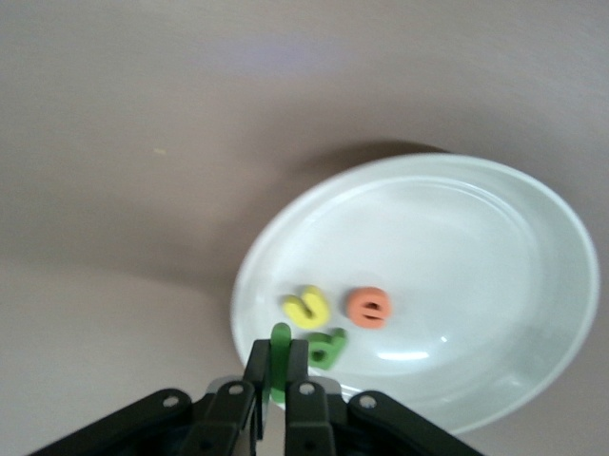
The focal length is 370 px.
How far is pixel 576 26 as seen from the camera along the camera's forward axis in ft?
0.54

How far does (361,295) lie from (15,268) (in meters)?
0.21

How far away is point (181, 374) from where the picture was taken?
0.850 feet

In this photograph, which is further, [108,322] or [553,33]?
[108,322]

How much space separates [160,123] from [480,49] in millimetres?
157

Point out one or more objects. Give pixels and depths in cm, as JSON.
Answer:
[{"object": "beige plate", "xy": [495, 247], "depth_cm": 20.7}]

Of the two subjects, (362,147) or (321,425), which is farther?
(362,147)

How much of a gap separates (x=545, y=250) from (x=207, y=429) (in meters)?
0.19

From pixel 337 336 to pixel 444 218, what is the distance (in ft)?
0.32

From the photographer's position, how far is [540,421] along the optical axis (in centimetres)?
27.5

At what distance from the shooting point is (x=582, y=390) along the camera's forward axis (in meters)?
0.26

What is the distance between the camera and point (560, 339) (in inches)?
8.43

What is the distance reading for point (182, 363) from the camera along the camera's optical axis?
25.4 centimetres

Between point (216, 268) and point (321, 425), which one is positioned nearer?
point (321, 425)

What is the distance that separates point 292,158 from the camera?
190 mm

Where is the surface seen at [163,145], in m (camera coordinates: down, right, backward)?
(-0.043, -0.074, -0.189)

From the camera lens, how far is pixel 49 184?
0.20 m

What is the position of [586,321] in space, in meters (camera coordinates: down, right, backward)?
(0.051, 0.155, -0.202)
